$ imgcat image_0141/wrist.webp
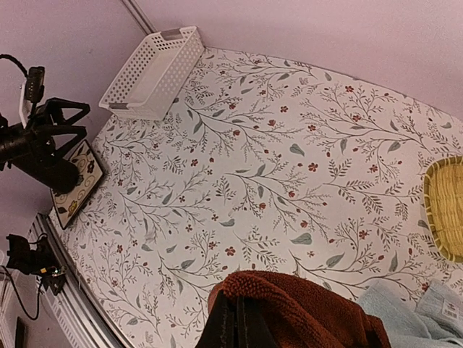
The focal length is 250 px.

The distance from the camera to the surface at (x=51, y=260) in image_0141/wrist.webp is 53.4 cm.
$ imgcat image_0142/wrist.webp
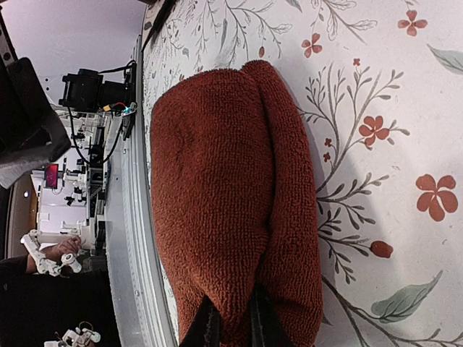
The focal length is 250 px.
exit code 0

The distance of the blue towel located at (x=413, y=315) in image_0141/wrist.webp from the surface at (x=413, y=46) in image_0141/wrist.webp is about 42.3 cm.
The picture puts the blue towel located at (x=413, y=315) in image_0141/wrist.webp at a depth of 24.7 cm.
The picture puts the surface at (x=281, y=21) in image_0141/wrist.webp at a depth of 44.2 cm.
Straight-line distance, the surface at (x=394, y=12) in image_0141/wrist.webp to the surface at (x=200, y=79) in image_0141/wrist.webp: 47.9 cm.
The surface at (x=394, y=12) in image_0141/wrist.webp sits 27.1 cm from the camera.
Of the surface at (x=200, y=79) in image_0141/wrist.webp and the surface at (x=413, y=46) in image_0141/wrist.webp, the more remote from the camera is the surface at (x=200, y=79) in image_0141/wrist.webp.
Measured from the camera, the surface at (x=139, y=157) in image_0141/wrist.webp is 56.8 cm away.
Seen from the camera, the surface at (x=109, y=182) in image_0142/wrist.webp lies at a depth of 70.5 cm.
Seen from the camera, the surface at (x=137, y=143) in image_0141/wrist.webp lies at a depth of 59.4 cm.
